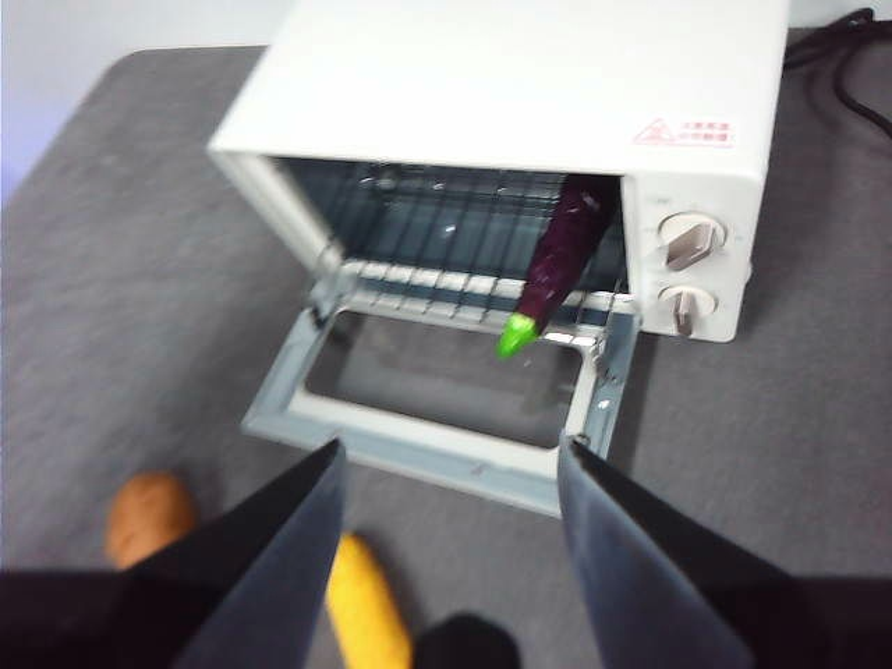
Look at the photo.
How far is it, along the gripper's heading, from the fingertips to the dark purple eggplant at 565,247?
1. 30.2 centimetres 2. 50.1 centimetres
1.
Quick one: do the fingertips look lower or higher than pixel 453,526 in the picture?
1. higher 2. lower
1.
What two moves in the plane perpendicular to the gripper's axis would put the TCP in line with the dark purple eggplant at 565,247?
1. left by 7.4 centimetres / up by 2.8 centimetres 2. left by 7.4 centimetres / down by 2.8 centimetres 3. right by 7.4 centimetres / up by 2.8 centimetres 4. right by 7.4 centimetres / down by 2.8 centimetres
4.
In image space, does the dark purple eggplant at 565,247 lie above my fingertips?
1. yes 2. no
1.
